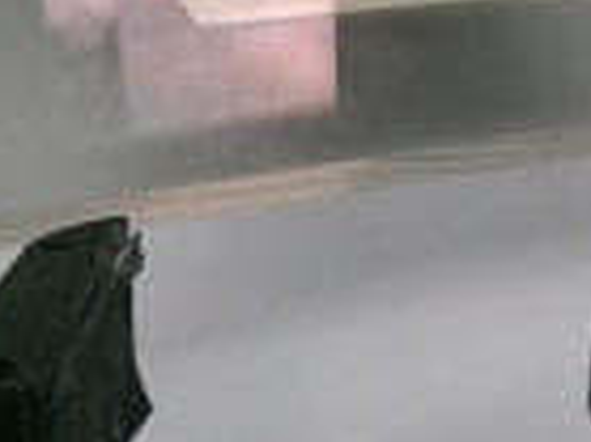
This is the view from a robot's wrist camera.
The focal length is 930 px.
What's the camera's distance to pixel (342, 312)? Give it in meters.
Pixel (342, 312) sits about 0.208 m away.

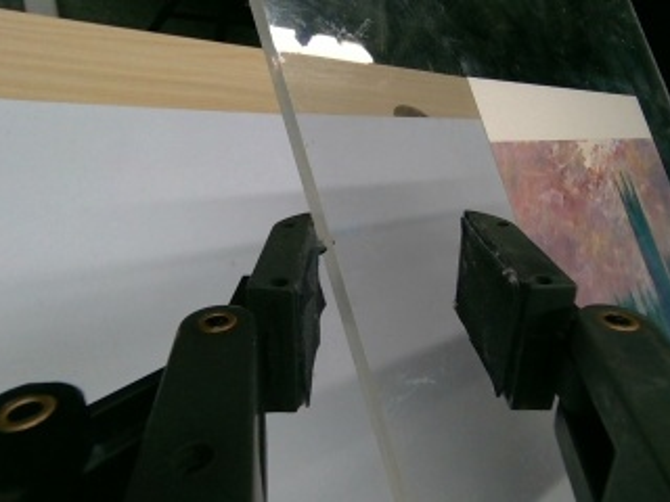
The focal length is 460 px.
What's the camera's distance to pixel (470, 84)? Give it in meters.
Pixel (470, 84) sits about 0.155 m away.

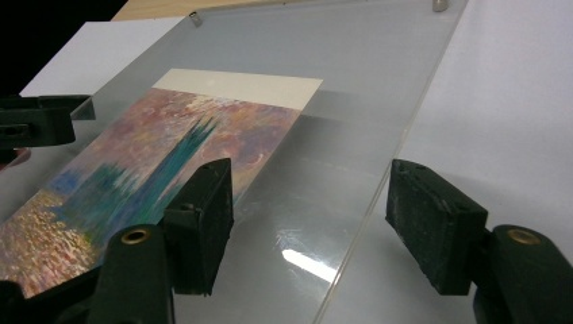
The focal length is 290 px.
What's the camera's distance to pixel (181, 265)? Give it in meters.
Pixel (181, 265) sits about 0.071 m away.

